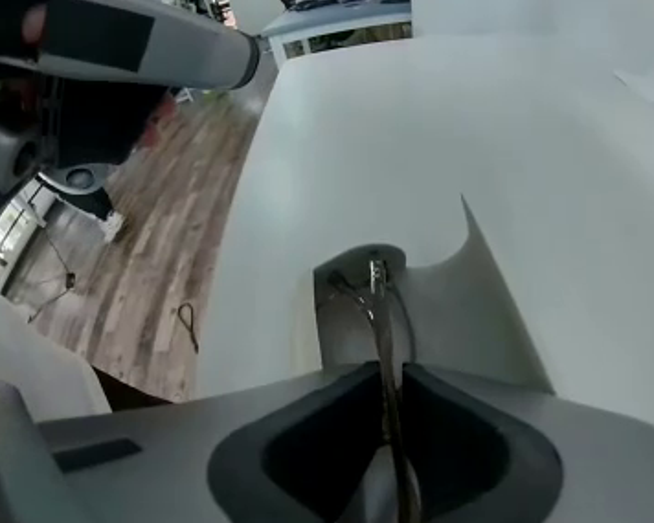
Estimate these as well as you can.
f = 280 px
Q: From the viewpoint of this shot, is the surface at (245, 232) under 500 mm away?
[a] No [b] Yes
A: b
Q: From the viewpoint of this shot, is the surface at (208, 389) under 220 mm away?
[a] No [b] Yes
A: b
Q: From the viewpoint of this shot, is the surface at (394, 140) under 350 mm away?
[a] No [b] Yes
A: b
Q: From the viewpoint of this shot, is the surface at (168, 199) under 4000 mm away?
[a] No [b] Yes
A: b
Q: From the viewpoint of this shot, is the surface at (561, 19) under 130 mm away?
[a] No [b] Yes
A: a
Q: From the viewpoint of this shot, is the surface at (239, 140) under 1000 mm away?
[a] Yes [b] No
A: b
